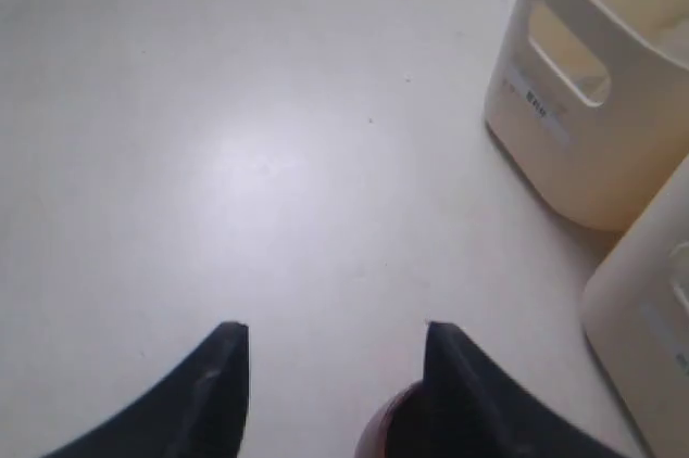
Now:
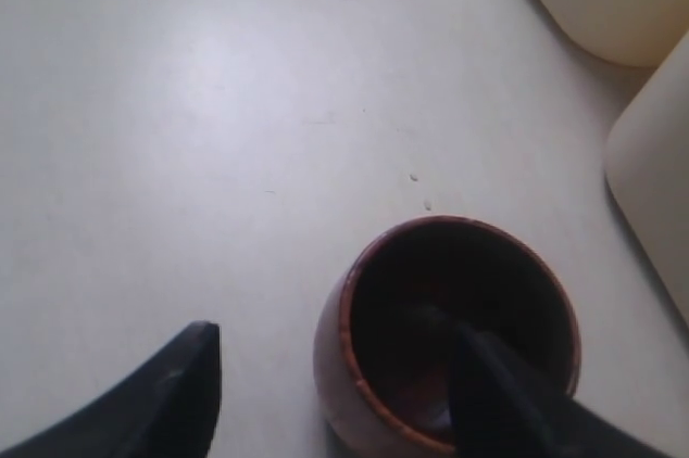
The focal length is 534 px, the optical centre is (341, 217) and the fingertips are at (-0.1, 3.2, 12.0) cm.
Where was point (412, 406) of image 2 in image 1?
out of view
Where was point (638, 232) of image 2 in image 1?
[609, 375]
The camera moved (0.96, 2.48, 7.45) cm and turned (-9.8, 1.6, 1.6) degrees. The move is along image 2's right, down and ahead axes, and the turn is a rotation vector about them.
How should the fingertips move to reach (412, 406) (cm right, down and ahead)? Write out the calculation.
Match in image 1: out of view, so can't triangulate
Depth ≈ 19.5 cm
Right of the camera = (x − centre x) × depth / focal length = (412 − 341) × 19.5 / 534 = 2.6 cm
Down from the camera = (y − centre y) × depth / focal length = (406 − 217) × 19.5 / 534 = 6.9 cm
Offset = (right, down, depth) − fingertips = (2.6, 6.9, 19.5) − (-0.1, 3.2, 12.0) = (2.7, 3.7, 7.5) cm
If I closed now, would that point be between the fingertips? no
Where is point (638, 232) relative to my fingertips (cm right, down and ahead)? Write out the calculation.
Match in image 1: (609, 375)
Lens distortion: small
Without the rotation = (609, 375) rotated by (9.8, -1.6, -1.6) degrees = (585, 271)
Disparity in x = 585 − 638 = -53 px
Pixels from centre = 585 − 341 = 244 px
Depth = (focal length × move right − pixels from centre × move ahead) / disparity = (534 × 0.96 − 244 × 7.45) / (-53) = (512.64 − 1817.8) / (-53) = -1305.16 / (-53) = 24.6 cm
Right of the camera = (x − centre x) × depth / focal length = (638 − 341) × 24.6 / 534 = 13.7 cm
Down from the camera = (y − centre y) × depth / focal length = (232 − 217) × 24.6 / 534 = 0.7 cm
Offset = (right, down, depth) − fingertips = (13.7, 0.7, 24.6) − (-0.1, 3.2, 12.0) = (13.8, -2.5, 12.6) cm
If I closed now, would that point be between the fingertips? no
